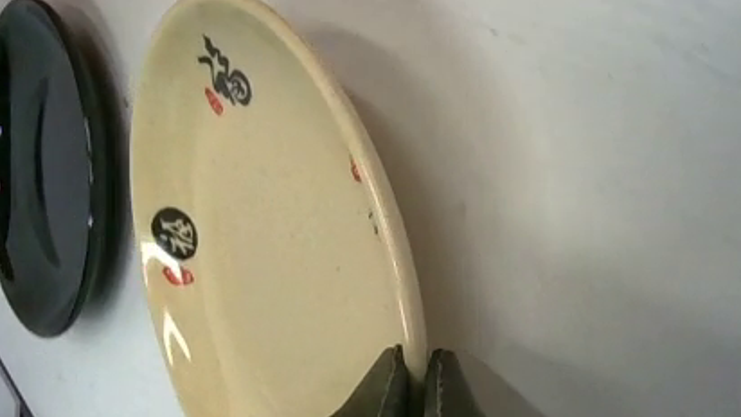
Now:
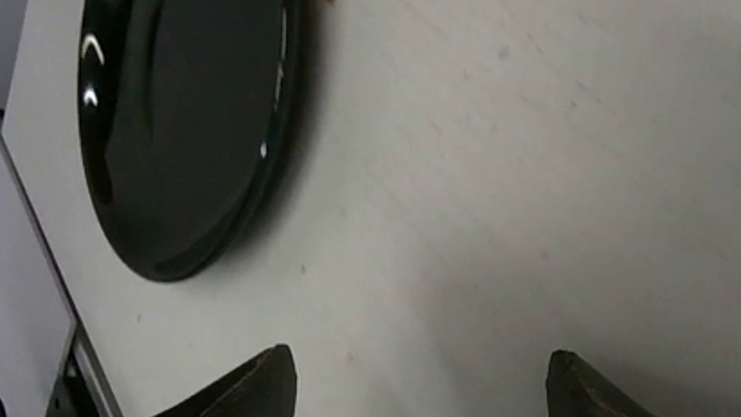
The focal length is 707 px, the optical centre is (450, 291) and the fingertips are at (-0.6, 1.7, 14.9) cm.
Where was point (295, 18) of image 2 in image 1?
[99, 123]
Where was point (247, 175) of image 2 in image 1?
[85, 243]
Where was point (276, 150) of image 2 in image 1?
[102, 220]
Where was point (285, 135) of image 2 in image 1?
[108, 208]
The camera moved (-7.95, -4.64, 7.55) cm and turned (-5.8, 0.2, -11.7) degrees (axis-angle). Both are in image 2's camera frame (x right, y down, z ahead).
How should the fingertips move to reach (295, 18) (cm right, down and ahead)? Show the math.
In image 1: (99, 123)
Lens distortion: small
With the camera's turn undone = (99, 123) rotated by (5.8, -0.2, 11.7) degrees = (134, -26)
Disparity in x = 134 − 295 = -161 px
Pixels from centre = 134 − 450 = -316 px
Depth = (focal length × move right − pixels from centre × move ahead) / disparity = (707 × (-7.95) − (-316) × 7.55) / (-161) = (-5620.65 − (-2385.8)) / (-161) = -3234.85 / (-161) = 20.1 cm
Right of the camera = (x − centre x) × depth / focal length = (295 − 450) × 20.1 / 707 = -4.4 cm
Down from the camera = (y − centre y) × depth / focal length = (18 − 291) × 20.1 / 707 = -7.8 cm
Offset = (right, down, depth) − fingertips = (-4.4, -7.8, 20.1) − (-0.6, 1.7, 14.9) = (-3.8, -9.5, 5.2) cm
Between the fingers? no
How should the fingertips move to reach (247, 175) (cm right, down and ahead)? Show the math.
In image 1: (85, 243)
Lens distortion: small
With the camera's turn undone = (85, 243) rotated by (5.8, -0.2, 11.7) degrees = (100, 95)
Disparity in x = 100 − 247 = -147 px
Pixels from centre = 100 − 450 = -350 px
Depth = (focal length × move right − pixels from centre × move ahead) / disparity = (707 × (-7.95) − (-350) × 7.55) / (-147) = (-5620.65 − (-2642.5)) / (-147) = -2978.15 / (-147) = 20.3 cm
Right of the camera = (x − centre x) × depth / focal length = (247 − 450) × 20.3 / 707 = -5.8 cm
Down from the camera = (y − centre y) × depth / focal length = (175 − 291) × 20.3 / 707 = -3.3 cm
Offset = (right, down, depth) − fingertips = (-5.8, -3.3, 20.3) − (-0.6, 1.7, 14.9) = (-5.2, -5.0, 5.4) cm
Between the fingers? no
